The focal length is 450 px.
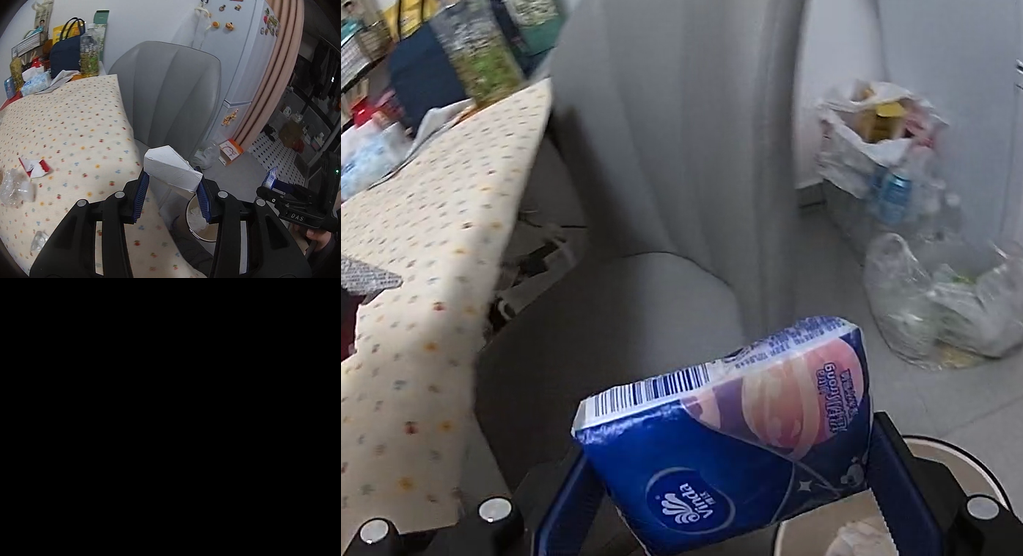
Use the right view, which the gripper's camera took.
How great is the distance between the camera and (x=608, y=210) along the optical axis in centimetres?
69.5

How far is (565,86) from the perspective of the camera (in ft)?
1.962

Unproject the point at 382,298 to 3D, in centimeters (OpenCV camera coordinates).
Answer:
(-23.9, 1.2, 30.0)

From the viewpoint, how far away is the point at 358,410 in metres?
0.216

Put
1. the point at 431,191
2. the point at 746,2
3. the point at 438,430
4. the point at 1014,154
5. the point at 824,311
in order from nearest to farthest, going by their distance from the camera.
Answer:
the point at 438,430 < the point at 746,2 < the point at 431,191 < the point at 1014,154 < the point at 824,311

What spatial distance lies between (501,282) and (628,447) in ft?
4.071

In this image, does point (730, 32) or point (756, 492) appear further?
point (730, 32)

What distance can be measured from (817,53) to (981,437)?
3.186 ft

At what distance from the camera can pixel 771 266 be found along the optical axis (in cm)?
36.5

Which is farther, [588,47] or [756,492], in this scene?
[588,47]

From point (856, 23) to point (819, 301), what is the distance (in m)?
0.725

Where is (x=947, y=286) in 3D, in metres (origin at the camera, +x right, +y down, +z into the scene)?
(0.502, 0.011, 0.753)

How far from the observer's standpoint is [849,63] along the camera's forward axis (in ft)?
3.367

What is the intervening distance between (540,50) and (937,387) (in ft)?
3.660

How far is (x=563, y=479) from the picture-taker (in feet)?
0.281

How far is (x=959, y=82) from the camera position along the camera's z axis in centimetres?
72.8

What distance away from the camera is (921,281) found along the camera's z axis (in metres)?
0.772

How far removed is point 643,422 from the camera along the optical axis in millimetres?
95

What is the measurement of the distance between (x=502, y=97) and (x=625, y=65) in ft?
0.661

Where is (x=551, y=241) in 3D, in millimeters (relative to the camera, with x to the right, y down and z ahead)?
(-361, -101, 1203)

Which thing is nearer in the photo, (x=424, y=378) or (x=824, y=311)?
(x=424, y=378)

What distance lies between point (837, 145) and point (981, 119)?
0.329 meters

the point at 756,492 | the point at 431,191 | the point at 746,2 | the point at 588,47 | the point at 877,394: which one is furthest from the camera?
the point at 877,394
